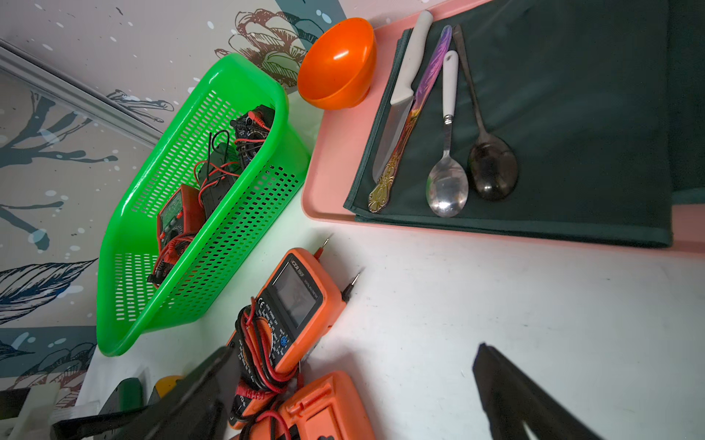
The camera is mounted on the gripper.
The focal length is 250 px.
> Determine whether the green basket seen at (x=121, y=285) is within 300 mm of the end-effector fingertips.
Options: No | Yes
No
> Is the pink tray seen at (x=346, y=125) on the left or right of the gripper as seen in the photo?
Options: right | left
left
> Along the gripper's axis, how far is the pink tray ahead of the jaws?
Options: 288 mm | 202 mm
288 mm
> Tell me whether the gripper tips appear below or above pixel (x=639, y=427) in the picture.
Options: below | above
above
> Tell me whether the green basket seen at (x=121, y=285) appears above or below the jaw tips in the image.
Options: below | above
above
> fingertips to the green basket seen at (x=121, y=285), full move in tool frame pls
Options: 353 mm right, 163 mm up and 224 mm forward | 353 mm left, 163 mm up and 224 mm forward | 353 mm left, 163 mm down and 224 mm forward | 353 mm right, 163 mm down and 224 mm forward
353 mm left, 163 mm down and 224 mm forward
